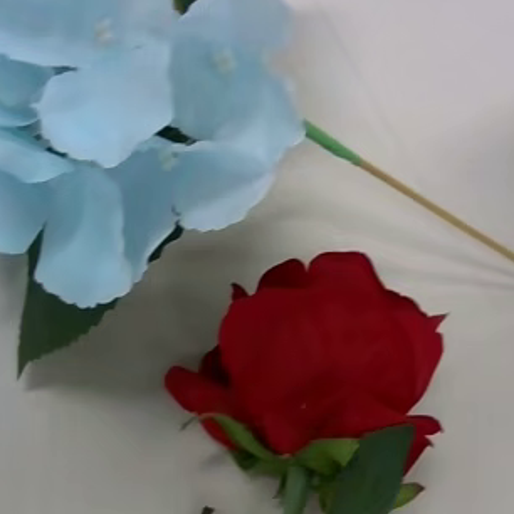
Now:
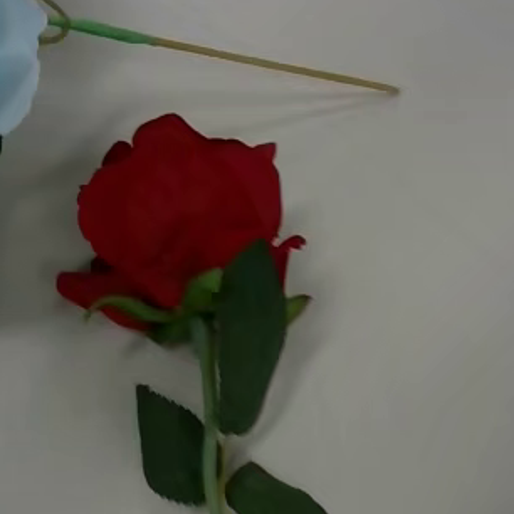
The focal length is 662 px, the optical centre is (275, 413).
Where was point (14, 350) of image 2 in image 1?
[90, 421]
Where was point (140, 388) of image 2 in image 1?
[205, 513]
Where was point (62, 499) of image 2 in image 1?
out of view
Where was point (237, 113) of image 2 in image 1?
[405, 257]
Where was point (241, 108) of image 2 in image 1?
[410, 253]
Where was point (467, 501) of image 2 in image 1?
out of view
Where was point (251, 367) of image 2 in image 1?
out of view
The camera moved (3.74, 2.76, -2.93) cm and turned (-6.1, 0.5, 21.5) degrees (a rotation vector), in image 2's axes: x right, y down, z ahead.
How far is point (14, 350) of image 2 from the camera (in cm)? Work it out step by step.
In image 1: (90, 421)
Lens distortion: small
Without the rotation = (90, 421) rotated by (6.1, -0.5, -21.5) degrees = (87, 421)
Shift in x = 87 − 14 = 73 px
Pixels from centre = 87 − 275 = -188 px
Depth = (focal length × move right − pixels from centre × move ahead) ÷ shift = (662 × 3.74 − (-188) × (-2.93)) ÷ 73 = (2475.88 − 550.84) ÷ 73 = 1925.04 ÷ 73 = 26.4 cm
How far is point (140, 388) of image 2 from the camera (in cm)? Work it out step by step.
In image 1: (205, 513)
Lens distortion: small
Without the rotation = (205, 513) rotated by (6.1, -0.5, -21.5) degrees = (228, 463)
Shift in x = 228 − 140 = 88 px
Pixels from centre = 228 − 275 = -47 px
Depth = (focal length × move right − pixels from centre × move ahead) ÷ shift = (662 × 3.74 − (-47) × (-2.93)) ÷ 88 = (2475.88 − 137.71) ÷ 88 = 2338.17 ÷ 88 = 26.6 cm
